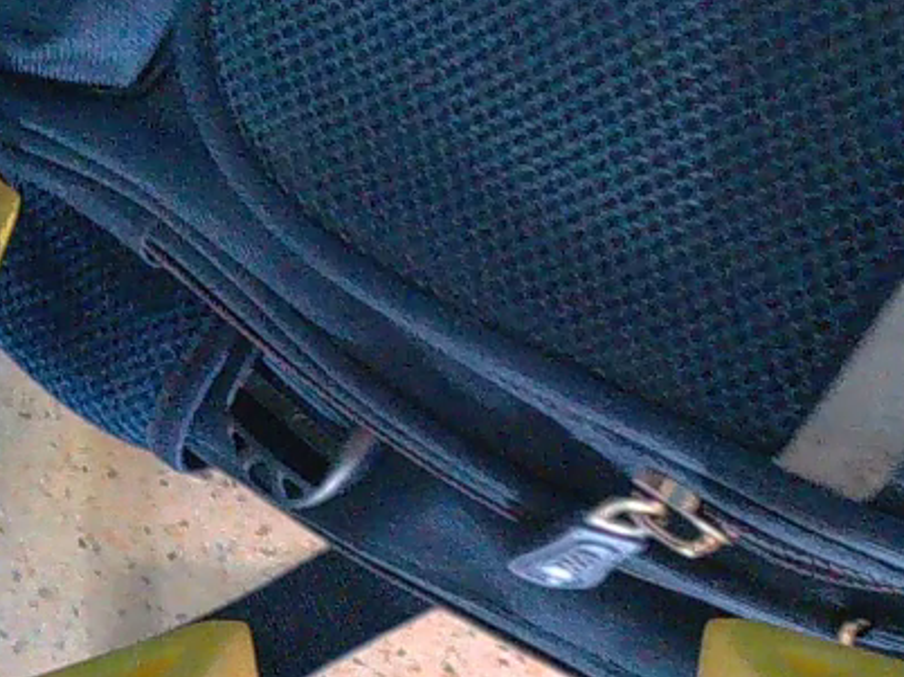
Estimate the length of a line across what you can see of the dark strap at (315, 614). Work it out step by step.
Physical span ≈ 2.4 cm
Edge pixels: (292, 571), (340, 658)
Apparent span = √((340 - 292)² + (658 - 571)²) = 99 px
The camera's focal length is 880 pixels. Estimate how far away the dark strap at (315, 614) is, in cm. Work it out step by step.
Distance from the camera = focal length × physical span / apparent span = 880 × 2.4 / 99 = 21.3 cm
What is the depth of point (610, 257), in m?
0.111
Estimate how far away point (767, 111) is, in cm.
10.3
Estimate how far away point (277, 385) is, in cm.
15.3
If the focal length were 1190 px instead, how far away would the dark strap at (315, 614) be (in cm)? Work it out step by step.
Distance from the camera = focal length × physical span / apparent span = 1190 × 2.4 / 99 = 28.8 cm
